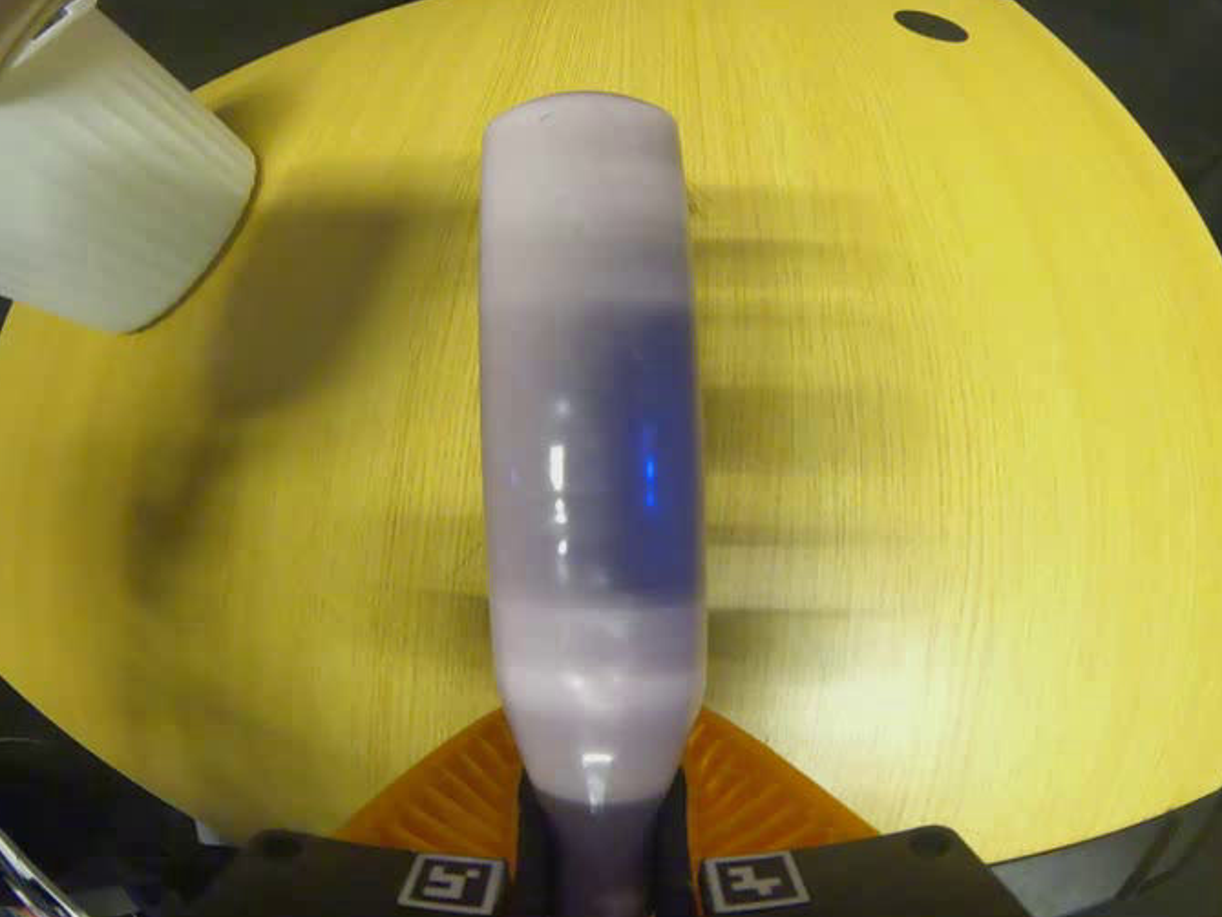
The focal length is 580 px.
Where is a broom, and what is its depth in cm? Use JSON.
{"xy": [594, 426], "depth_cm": 9.3}
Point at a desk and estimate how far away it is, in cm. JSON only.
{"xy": [987, 499], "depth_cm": 18.6}
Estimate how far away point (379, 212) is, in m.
0.26
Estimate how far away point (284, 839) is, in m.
0.07
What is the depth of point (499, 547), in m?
0.10
